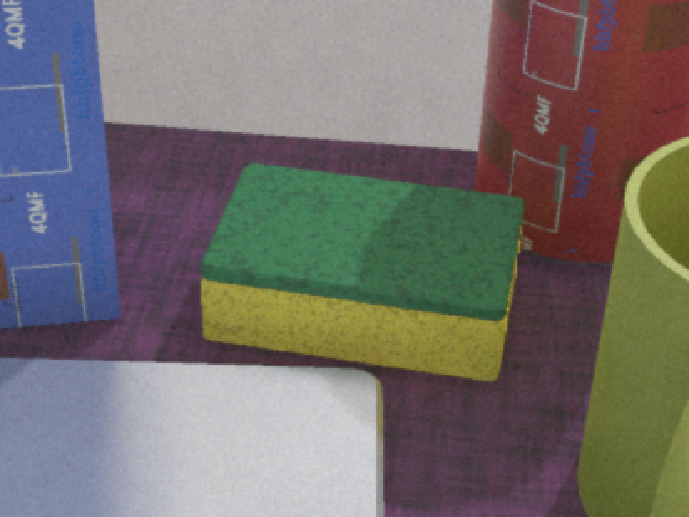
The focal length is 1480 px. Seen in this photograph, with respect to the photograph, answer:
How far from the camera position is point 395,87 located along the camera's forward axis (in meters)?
0.931

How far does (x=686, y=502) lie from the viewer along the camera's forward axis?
1.085 feet

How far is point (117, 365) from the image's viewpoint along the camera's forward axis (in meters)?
0.442

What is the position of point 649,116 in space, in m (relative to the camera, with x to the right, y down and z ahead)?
(0.096, -0.045, 0.472)

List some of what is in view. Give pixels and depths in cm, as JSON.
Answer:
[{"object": "can", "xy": [596, 61], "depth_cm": 45.9}, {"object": "sponge", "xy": [363, 271], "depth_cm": 45.2}]

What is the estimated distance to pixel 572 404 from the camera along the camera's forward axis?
45.2 centimetres

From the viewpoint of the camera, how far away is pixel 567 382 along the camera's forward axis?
46.0 centimetres

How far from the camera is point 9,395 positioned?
0.430 metres

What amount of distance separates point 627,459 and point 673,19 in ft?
0.469

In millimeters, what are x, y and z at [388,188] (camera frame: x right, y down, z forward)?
(15, -23, 490)

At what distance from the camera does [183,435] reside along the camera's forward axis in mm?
419

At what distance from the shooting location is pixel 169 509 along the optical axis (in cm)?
39.5
